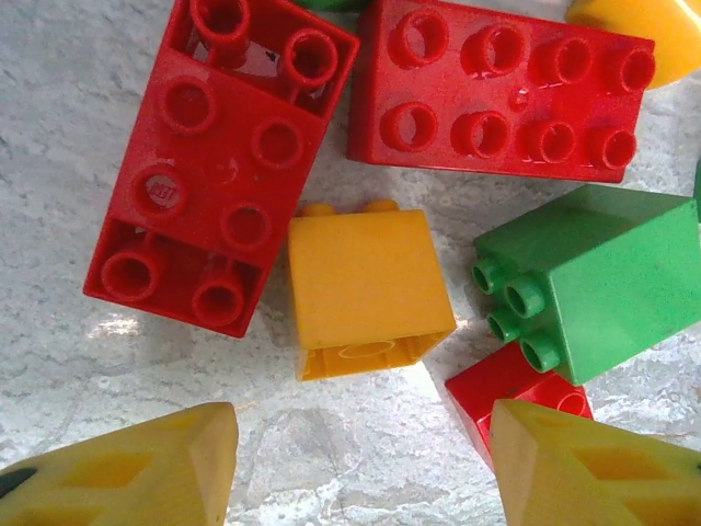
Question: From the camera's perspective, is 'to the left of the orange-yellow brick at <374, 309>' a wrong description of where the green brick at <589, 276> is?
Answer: yes

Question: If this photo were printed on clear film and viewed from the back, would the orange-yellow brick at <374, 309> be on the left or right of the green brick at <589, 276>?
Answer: right

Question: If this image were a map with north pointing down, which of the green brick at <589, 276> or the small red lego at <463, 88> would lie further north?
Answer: the green brick

